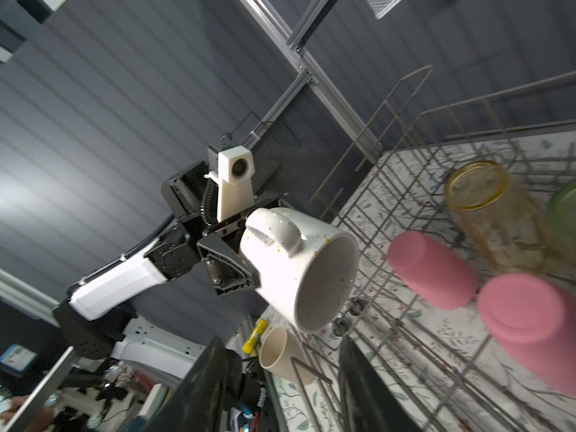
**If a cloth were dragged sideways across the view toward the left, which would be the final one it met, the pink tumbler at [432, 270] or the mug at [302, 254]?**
The mug.

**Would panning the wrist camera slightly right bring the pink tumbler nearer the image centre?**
Yes.

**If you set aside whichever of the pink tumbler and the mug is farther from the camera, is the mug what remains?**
Yes.

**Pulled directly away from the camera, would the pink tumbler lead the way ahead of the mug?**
Yes.

